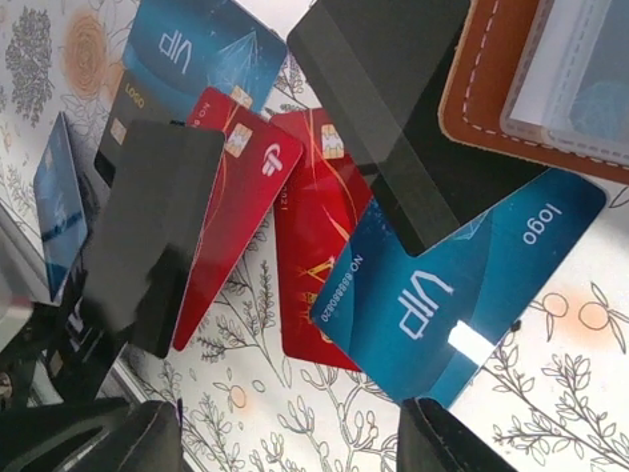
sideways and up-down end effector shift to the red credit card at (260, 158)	Left: 1.4 cm; up: 0.8 cm
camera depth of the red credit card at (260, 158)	19.8 cm
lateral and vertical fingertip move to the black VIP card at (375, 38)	Right: 2.2 cm; up: 4.9 cm
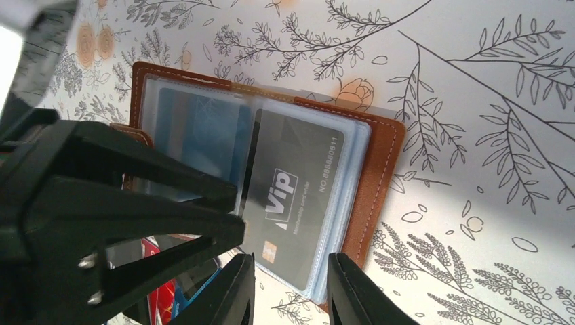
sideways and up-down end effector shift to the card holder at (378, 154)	Right: 3.6 cm; up: 2.1 cm
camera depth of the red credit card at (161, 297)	25.0 cm
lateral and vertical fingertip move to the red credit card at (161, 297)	Left: 11.5 cm; down: 13.9 cm
